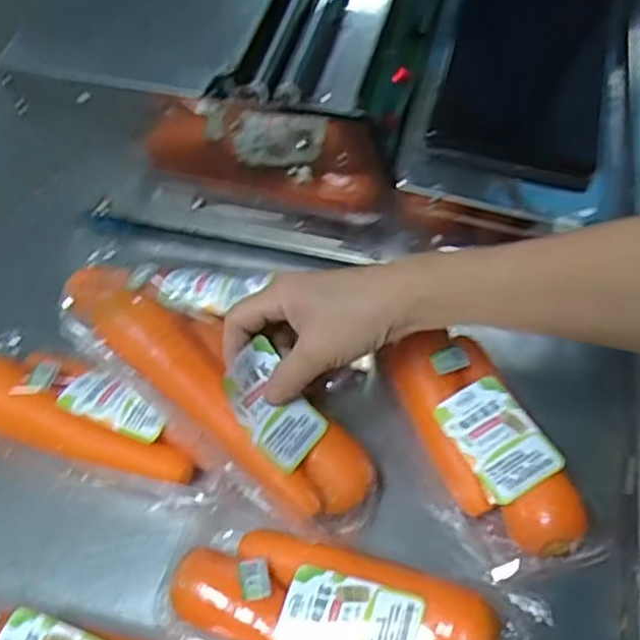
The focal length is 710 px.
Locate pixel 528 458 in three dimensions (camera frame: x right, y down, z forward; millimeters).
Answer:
(135, 89, 460)

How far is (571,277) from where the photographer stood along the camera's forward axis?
14.04 inches

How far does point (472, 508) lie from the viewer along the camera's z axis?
477 millimetres

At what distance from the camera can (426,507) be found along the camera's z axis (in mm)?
495

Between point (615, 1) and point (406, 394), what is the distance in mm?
548

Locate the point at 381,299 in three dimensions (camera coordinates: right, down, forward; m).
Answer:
(0.034, -0.011, 0.399)

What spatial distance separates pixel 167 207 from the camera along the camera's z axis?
24.96 inches

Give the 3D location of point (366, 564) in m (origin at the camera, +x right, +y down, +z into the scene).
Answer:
(0.029, 0.151, 0.439)

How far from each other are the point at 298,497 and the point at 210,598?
3.20 inches

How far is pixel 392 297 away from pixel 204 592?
0.21m

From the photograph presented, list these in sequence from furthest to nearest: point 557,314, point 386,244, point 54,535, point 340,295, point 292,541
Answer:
point 386,244, point 54,535, point 292,541, point 340,295, point 557,314

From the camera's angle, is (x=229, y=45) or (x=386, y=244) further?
(x=386, y=244)

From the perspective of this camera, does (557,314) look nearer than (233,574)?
Yes

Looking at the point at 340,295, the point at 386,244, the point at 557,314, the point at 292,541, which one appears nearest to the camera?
the point at 557,314

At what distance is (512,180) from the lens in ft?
1.72

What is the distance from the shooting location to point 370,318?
0.40 m

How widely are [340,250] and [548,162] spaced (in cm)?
40.8

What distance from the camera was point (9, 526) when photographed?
51.7 cm

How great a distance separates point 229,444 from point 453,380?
0.17 meters

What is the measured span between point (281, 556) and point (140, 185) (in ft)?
1.16

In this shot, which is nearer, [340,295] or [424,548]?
[340,295]

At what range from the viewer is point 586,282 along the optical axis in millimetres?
353

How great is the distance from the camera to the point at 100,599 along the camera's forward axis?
18.58 inches
